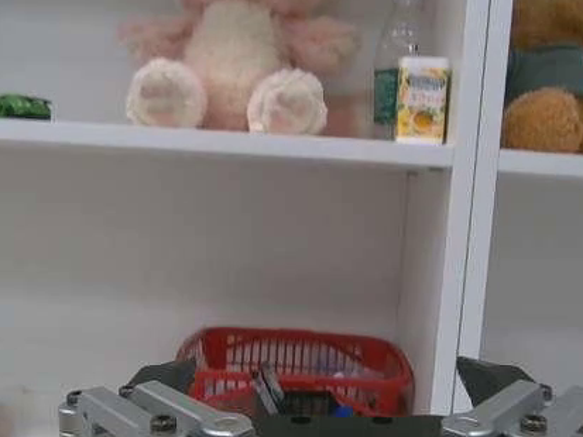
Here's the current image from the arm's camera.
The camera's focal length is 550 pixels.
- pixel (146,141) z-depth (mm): 477
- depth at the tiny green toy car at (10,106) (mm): 495
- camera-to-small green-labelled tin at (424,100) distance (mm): 492
